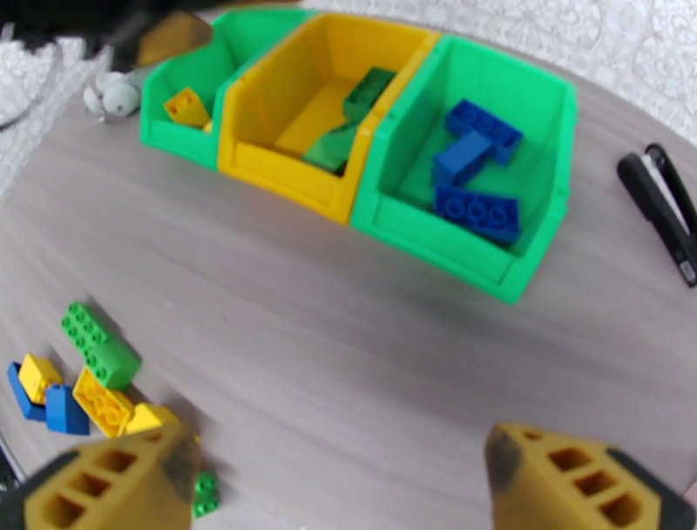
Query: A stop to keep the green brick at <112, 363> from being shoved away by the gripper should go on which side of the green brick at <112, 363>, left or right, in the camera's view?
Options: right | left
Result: left
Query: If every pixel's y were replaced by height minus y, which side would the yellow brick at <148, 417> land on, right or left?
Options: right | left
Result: left
